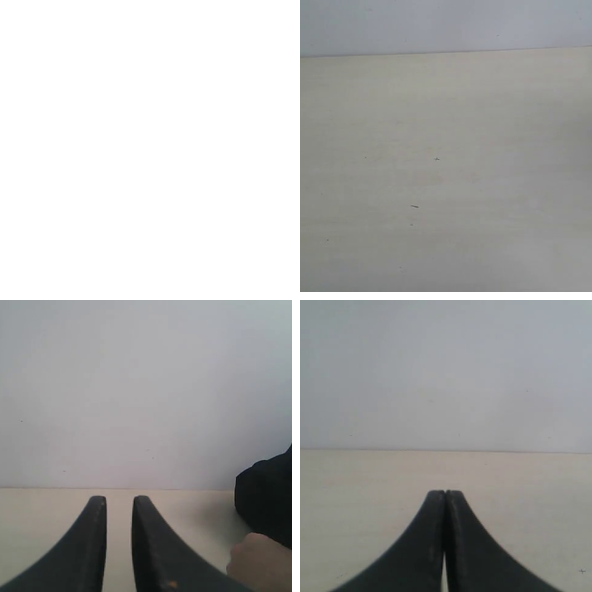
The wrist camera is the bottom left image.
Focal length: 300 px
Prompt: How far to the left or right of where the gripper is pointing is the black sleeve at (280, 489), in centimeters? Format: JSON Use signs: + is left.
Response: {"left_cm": -24.8}

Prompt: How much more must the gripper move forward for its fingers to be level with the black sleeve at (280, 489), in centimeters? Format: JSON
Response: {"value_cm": 29.3}

